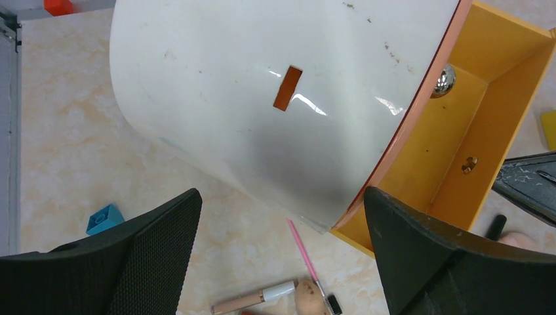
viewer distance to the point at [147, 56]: 6.0 inches
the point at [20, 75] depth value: 16.4 inches
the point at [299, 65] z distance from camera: 5.4 inches
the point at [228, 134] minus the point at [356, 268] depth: -7.6 inches
